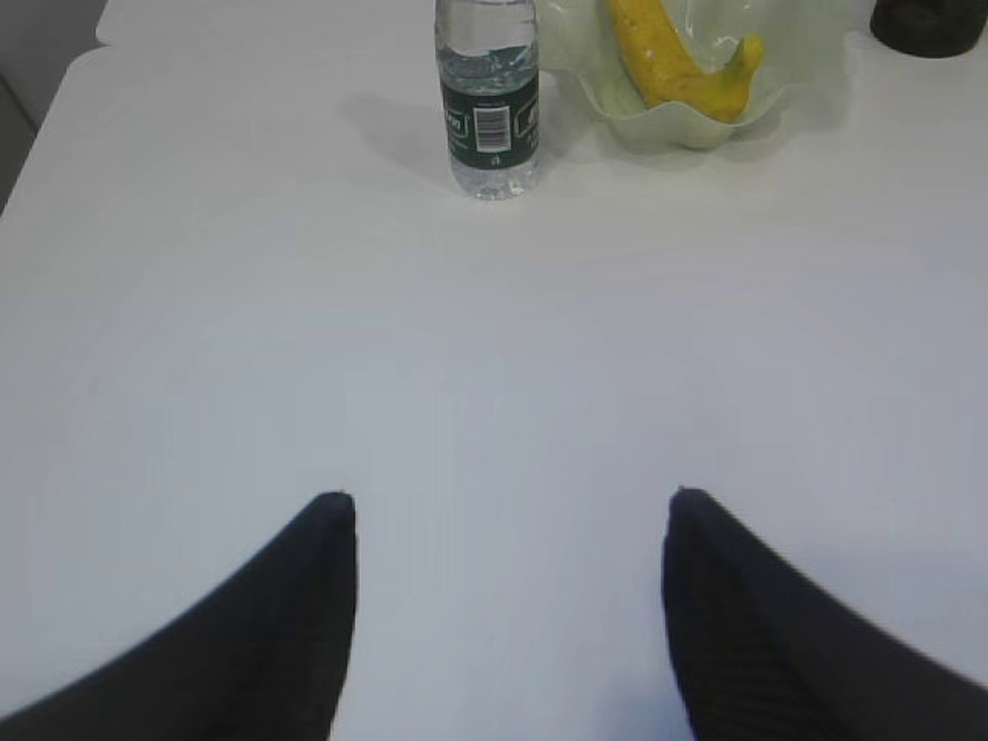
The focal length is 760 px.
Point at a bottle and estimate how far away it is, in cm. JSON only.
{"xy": [485, 37], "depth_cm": 40.8}
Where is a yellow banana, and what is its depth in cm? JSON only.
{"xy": [664, 70], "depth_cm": 51.2}
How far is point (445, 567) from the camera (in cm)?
33.7
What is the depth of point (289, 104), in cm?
56.8
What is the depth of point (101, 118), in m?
0.571
